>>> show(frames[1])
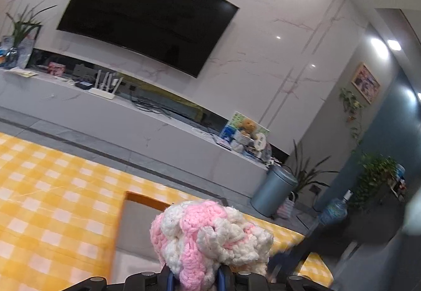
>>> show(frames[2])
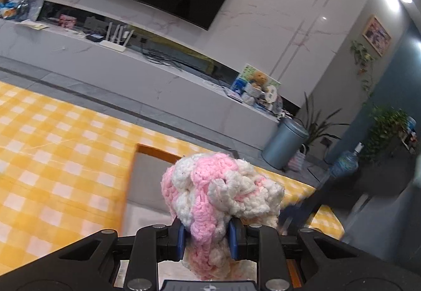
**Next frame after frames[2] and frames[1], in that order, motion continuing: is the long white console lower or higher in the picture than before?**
Lower

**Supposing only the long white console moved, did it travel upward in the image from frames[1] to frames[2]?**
Yes

